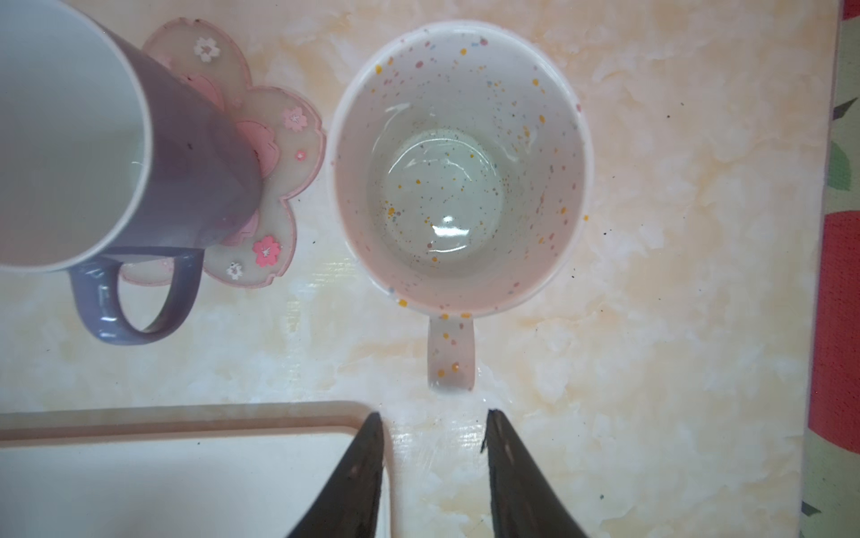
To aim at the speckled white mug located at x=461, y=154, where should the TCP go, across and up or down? 1.8 cm to the right, then 5.8 cm up
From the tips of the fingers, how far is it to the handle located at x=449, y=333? 3.2 cm
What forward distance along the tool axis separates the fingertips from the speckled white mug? 14.1 cm
